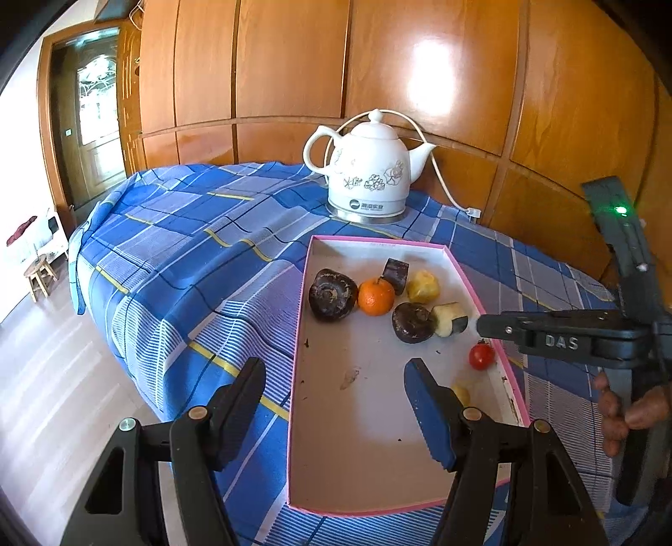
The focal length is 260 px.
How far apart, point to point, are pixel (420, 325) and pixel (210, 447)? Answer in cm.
About 21cm, straight-line.
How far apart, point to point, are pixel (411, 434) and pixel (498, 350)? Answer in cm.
About 12cm, straight-line.
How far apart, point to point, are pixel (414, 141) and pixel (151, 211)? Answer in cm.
About 63cm, straight-line.
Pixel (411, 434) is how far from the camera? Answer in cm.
17cm.
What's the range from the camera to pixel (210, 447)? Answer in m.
It's about 0.06m away.
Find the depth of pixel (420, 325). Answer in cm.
It's 23cm away.
